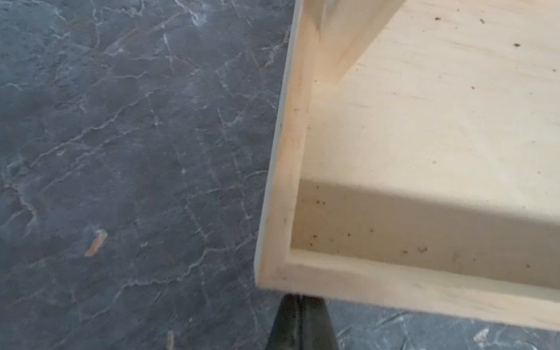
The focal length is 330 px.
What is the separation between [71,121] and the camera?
0.12 m

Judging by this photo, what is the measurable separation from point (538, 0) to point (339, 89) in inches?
4.19

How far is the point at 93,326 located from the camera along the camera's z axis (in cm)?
11.8

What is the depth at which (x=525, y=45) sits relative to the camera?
0.452ft

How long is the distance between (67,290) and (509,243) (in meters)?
0.16

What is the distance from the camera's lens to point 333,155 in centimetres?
12.6

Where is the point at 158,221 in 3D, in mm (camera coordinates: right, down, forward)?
(-42, 14, 122)

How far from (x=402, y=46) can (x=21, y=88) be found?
0.15 m

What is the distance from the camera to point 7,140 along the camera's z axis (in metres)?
0.12

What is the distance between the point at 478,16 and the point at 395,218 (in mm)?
93

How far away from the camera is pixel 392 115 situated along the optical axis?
130 mm

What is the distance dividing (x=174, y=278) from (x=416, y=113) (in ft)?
0.35

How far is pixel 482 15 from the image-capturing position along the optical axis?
0.14m

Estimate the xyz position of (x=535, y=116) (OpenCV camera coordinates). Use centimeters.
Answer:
(11.0, -2.4, 13.6)

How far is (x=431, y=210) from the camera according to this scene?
0.13 meters

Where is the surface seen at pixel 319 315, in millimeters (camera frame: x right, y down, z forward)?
(10, 32, 87)

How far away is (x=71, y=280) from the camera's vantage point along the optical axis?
0.389ft

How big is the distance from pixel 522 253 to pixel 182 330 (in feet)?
0.42
